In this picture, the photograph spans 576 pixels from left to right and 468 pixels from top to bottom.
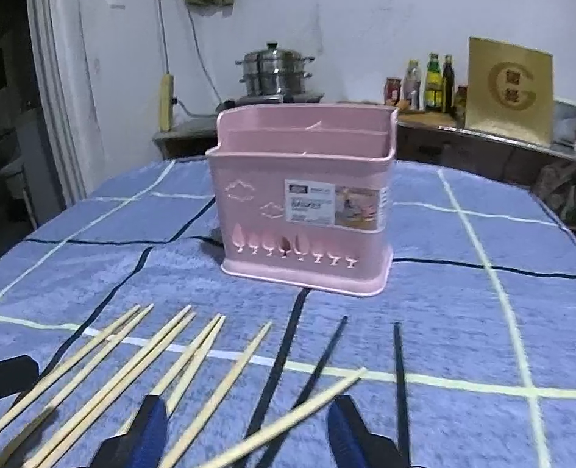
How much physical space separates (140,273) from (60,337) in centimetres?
9.8

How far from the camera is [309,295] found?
29.1 cm

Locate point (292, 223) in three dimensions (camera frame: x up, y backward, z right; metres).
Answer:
(0.008, -0.295, 0.003)

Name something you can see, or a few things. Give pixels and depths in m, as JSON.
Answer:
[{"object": "black sticks", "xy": [400, 383], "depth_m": 0.205}]

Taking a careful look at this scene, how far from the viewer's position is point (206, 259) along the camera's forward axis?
0.355 m

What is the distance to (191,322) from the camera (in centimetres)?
26.9

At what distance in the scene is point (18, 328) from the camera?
26.5 centimetres

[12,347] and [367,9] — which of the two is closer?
[12,347]

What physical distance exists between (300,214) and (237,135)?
98 millimetres

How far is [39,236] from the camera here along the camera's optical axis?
0.461 m

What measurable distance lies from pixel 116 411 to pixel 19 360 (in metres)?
0.070

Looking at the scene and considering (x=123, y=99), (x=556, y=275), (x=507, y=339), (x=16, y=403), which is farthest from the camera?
(x=123, y=99)

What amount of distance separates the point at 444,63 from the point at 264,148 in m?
1.409

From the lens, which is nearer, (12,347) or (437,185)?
(12,347)

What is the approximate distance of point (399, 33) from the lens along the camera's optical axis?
1.397m

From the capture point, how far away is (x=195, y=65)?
61.18 inches

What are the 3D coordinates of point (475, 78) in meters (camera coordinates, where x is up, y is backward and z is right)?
(0.517, -1.012, 0.594)

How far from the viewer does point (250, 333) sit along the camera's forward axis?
254mm
